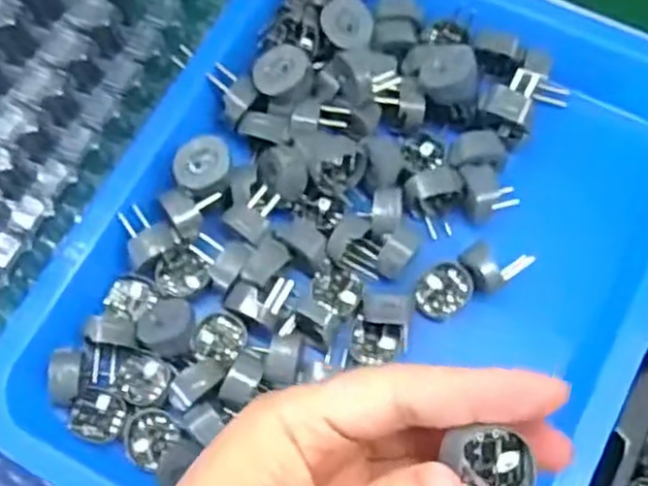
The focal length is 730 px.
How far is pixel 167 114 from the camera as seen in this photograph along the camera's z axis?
0.383 metres

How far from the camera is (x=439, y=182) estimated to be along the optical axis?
372 millimetres

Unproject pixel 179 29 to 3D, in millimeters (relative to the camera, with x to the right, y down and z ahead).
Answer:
(-75, -109, 390)

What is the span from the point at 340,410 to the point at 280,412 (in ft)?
0.062

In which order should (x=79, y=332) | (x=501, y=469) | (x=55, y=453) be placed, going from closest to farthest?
(x=501, y=469) → (x=55, y=453) → (x=79, y=332)

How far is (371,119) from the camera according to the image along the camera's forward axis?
38.7 centimetres

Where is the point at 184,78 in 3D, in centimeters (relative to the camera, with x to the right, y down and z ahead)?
(-7.3, -8.4, 39.1)

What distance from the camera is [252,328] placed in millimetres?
351

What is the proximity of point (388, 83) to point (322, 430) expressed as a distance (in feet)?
0.718

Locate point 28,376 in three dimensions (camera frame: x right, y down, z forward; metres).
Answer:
(-0.139, 0.064, 0.338)

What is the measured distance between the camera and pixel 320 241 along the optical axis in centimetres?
36.5

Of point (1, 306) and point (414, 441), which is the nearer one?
point (414, 441)

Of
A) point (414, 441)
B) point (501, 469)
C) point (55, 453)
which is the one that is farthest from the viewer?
point (55, 453)

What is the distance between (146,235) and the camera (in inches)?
14.23

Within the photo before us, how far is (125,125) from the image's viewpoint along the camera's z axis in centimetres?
37.6

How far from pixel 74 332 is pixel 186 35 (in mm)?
165

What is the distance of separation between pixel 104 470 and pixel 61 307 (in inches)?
3.20

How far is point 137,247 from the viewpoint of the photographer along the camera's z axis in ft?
1.173

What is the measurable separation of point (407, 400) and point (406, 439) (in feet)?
0.101

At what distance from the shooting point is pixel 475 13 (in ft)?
1.331

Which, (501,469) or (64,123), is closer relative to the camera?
(501,469)

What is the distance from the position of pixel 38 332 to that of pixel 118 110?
0.381 feet

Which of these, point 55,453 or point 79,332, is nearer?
point 55,453
